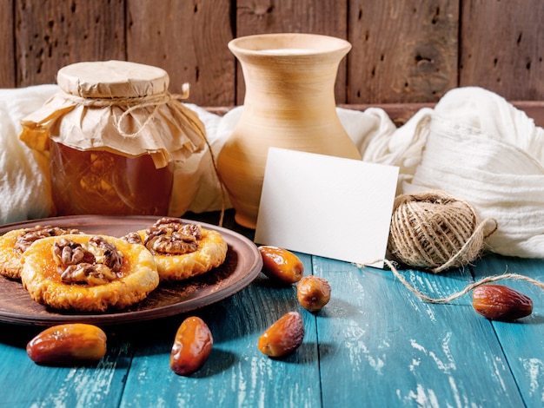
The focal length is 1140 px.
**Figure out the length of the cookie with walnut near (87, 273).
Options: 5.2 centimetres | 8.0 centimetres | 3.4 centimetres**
8.0 centimetres

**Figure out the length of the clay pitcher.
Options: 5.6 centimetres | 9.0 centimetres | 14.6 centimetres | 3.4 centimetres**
14.6 centimetres

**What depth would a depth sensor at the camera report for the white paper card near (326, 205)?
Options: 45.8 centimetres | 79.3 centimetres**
79.3 centimetres

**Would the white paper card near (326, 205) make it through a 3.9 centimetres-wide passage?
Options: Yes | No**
No

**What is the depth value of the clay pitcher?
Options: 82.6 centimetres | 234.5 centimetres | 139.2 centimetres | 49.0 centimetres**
82.6 centimetres

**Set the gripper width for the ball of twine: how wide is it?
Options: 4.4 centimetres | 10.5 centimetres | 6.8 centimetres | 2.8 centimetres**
6.8 centimetres

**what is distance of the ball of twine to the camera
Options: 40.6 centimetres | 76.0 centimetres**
76.0 centimetres

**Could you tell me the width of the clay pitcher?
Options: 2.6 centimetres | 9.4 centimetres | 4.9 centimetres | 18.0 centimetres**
9.4 centimetres

